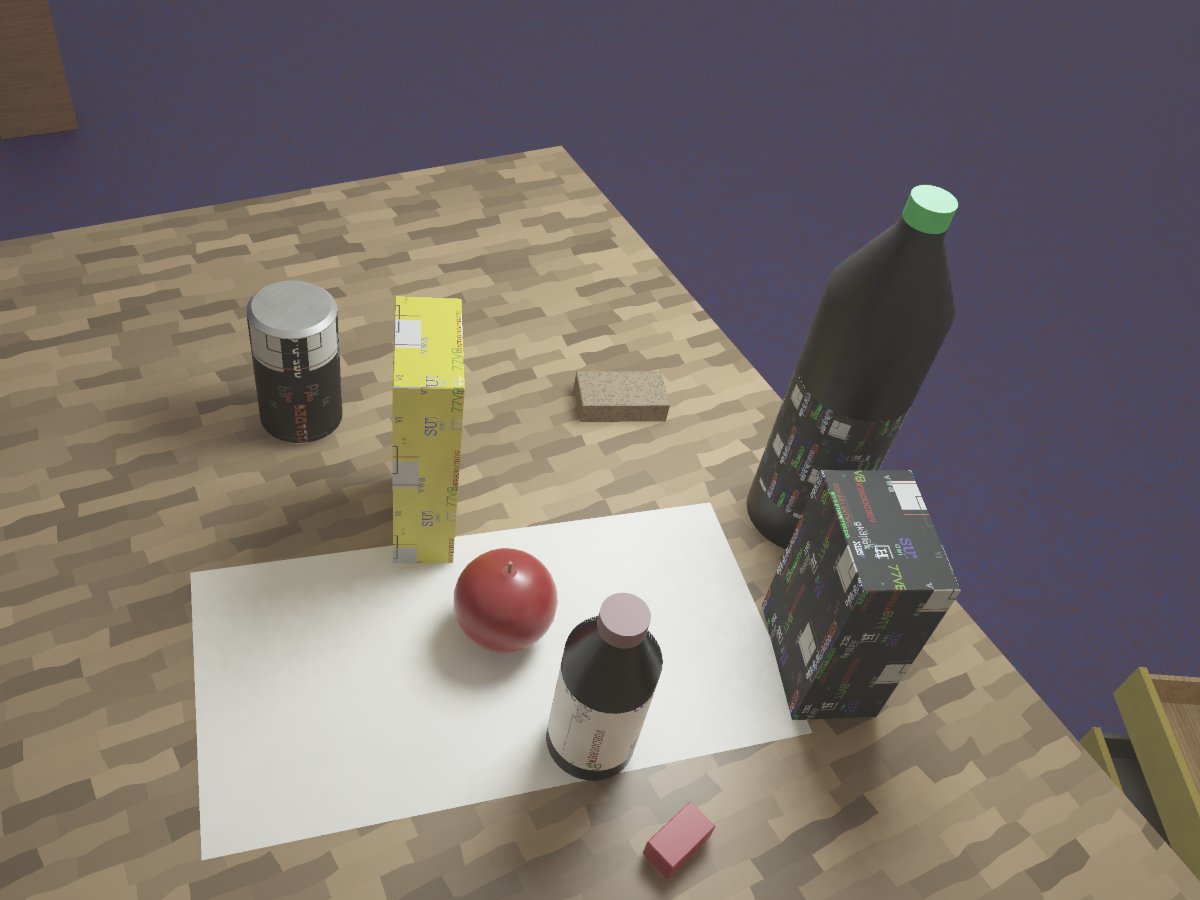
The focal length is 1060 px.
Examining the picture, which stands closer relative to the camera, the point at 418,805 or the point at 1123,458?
the point at 418,805

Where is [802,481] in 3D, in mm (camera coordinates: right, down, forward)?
(154, 24, 805)

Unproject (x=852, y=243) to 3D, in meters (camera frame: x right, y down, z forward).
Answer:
(0.651, -0.533, 2.732)

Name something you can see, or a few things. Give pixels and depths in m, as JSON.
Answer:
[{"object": "block", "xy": [678, 840], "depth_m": 0.663}, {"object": "box", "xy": [856, 593], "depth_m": 0.647}]

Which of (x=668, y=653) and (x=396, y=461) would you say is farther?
(x=668, y=653)

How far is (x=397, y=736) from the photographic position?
27.68 inches

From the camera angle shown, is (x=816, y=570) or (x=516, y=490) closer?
(x=816, y=570)

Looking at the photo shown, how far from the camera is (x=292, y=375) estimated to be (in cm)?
80.3

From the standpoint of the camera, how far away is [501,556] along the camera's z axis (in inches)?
28.88

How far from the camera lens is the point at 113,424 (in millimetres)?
850

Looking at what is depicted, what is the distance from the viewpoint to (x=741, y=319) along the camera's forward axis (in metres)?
2.46

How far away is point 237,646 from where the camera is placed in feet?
2.40

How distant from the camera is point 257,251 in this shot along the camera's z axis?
1.02 metres

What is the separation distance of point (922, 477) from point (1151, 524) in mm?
483

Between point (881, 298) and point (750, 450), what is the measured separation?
0.881ft

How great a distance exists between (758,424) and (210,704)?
0.51m

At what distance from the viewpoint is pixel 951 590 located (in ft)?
2.13

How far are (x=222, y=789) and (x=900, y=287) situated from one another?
1.752ft
